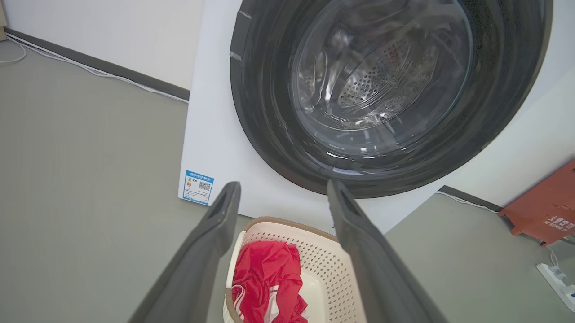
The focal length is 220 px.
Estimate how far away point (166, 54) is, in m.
0.843
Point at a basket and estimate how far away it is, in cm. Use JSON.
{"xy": [330, 290], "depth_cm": 54.1}
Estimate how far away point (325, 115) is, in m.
0.456
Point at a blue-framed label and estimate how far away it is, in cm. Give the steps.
Location: (198, 183)
Opposite edges: (184, 184), (210, 191)
Span in pixels = √((210 − 184)² + (191 − 184)²) = 27 px
Physical span ≈ 6.8 cm
Depth = focal length × physical span / span in pixels = 220 × 6.8 / 27 = 55.4 cm
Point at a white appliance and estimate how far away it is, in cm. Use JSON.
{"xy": [222, 159], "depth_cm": 49.7}
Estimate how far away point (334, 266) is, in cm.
54.5
